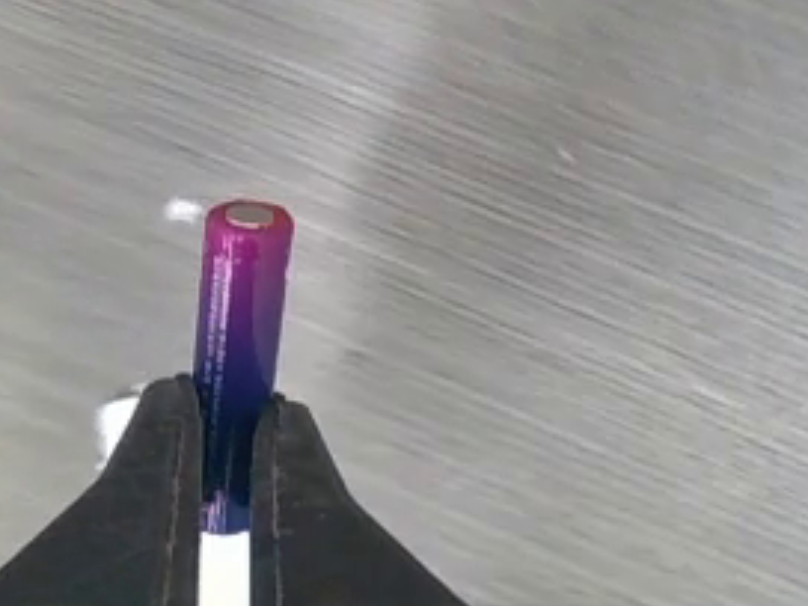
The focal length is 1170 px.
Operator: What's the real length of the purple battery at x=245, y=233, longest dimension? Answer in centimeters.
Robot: 4.2
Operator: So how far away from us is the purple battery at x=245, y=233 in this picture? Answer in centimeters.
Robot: 13.6
